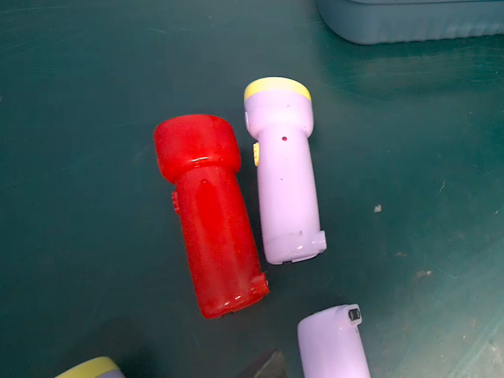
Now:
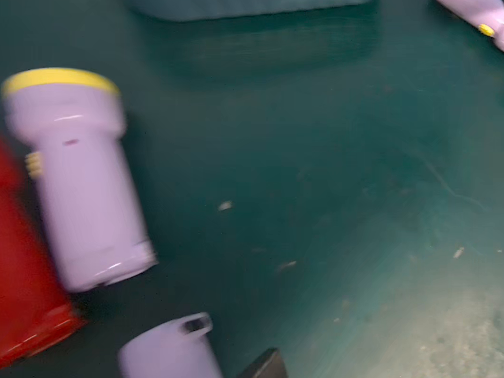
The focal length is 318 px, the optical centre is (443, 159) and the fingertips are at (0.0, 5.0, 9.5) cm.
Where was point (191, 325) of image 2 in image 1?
[352, 313]
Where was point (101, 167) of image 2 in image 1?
[300, 162]
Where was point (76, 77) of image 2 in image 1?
[293, 86]
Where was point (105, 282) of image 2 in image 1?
[290, 261]
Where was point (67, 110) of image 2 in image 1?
[285, 112]
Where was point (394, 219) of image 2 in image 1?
out of view
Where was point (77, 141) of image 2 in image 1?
[287, 138]
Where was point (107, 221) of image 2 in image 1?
[300, 209]
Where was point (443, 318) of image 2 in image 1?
out of view
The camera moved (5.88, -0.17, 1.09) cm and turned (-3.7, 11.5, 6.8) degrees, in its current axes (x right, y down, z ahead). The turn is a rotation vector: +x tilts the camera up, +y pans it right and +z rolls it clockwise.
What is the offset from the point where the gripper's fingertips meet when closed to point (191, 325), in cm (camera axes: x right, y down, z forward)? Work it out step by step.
In image 1: (352, 313)
Lens distortion: small
With the camera's turn undone = (352, 313) rotated by (3.7, -11.5, -6.8) degrees = (301, 313)
Parallax in x = 301 − 191 = 110 px
Pixels from centre = 301 − 443 = -142 px
Depth = (focal length × move right − pixels from centre × move ahead) ÷ parallax = (318 × 5.88 − (-142) × 1.09) ÷ 110 = (1869.84 − (-154.78)) ÷ 110 = 2024.62 ÷ 110 = 18.4 cm
Right of the camera ≈ -14.7 cm
Down from the camera ≈ 9.0 cm
From the fingertips = (right, down, depth) − fingertips = (-14.7, 9.0, 18.4) − (0.0, 5.0, 9.5) = (-14.7, 4.0, 8.9) cm
If I closed now, would that point be between the fingertips? no
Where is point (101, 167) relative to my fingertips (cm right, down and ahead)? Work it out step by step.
In image 1: (300, 162)
Lens distortion: small
With the camera's turn undone = (300, 162) rotated by (3.7, -11.5, -6.8) degrees = (215, 164)
Parallax in x = 215 − 101 = 114 px
Pixels from centre = 215 − 443 = -228 px
Depth = (focal length × move right − pixels from centre × move ahead) ÷ parallax = (318 × 5.88 − (-228) × 1.09) ÷ 114 = (1869.84 − (-248.52)) ÷ 114 = 2118.36 ÷ 114 = 18.6 cm
Right of the camera = (x − centre x) × depth ÷ focal length = (101 − 443) × 18.6 ÷ 318 = -20.0 cm
Down from the camera = (y − centre y) × depth ÷ focal length = (167 − 159) × 18.6 ÷ 318 = 0.5 cm
From the fingertips = (right, down, depth) − fingertips = (-20.0, 0.5, 18.6) − (0.0, 5.0, 9.5) = (-20.0, -4.5, 9.1) cm
If I closed now, would that point be between the fingertips? no
